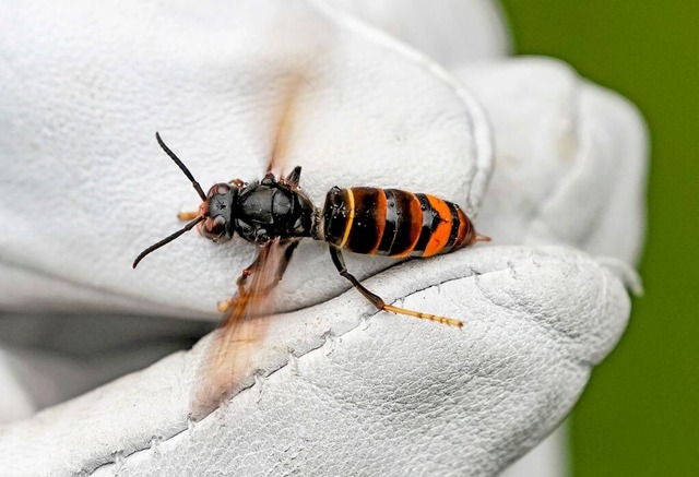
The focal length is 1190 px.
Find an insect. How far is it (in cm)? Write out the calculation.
Position in the image: (294, 223)
Edges: (133, 265), (451, 203)
Size in pixels = √((451 − 133)² + (265 − 203)²) = 324 px
Physical size ≈ 2.8 cm
Distance from the camera = focal length × physical size / size in pixels = 1190 × 2.8 / 324 = 10.3 cm
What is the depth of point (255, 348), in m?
0.100
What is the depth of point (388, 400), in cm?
9.9
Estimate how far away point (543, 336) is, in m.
0.100
